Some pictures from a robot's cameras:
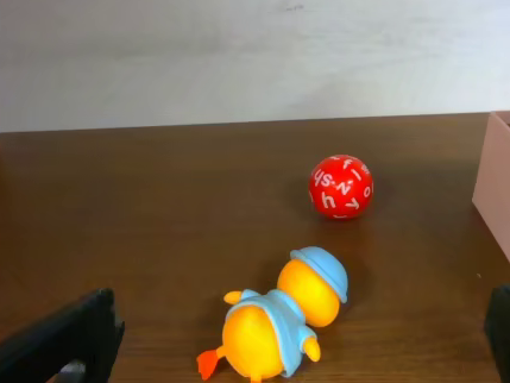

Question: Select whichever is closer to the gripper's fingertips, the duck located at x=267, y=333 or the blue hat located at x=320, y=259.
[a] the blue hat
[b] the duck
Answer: [b] the duck

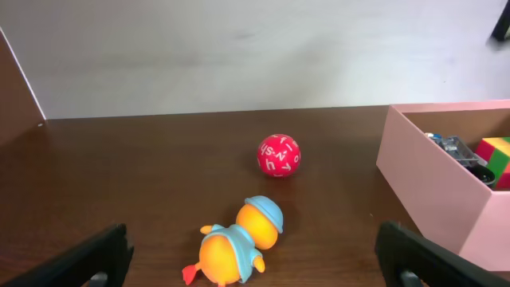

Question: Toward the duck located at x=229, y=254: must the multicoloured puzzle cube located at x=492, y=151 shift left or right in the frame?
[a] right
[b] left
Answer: [b] left

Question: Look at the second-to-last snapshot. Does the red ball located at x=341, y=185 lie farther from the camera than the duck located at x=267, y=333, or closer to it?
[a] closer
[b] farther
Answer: [b] farther

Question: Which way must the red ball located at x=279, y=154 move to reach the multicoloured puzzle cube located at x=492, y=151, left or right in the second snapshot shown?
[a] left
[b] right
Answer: [b] right

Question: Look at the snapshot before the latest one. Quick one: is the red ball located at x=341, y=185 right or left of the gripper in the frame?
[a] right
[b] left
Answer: [a] right

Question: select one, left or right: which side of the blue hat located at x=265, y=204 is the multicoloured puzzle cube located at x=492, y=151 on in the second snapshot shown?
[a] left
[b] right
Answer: [b] right

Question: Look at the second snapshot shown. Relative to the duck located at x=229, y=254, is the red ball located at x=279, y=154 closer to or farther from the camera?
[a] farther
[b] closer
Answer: [a] farther

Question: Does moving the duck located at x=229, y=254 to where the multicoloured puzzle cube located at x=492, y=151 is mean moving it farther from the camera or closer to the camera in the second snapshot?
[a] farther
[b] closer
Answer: [a] farther

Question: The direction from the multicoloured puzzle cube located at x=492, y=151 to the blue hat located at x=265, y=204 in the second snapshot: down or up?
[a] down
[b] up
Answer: [a] down

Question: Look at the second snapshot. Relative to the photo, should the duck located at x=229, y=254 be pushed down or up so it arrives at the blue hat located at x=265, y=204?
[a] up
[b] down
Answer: [a] up

